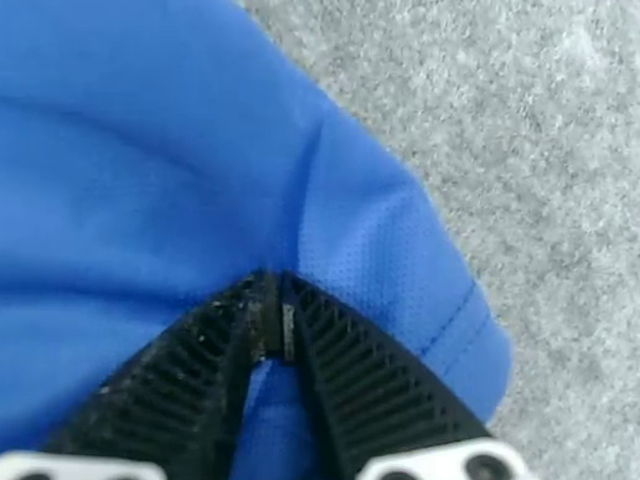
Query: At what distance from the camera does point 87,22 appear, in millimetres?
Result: Close to 104 mm.
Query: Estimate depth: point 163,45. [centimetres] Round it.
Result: I'd say 11 cm.
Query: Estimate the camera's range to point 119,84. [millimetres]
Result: Around 108 mm.
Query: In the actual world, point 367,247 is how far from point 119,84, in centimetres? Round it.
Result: It's about 6 cm.
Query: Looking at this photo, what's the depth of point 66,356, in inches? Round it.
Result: Roughly 4 in.
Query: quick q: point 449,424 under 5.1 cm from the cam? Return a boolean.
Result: false
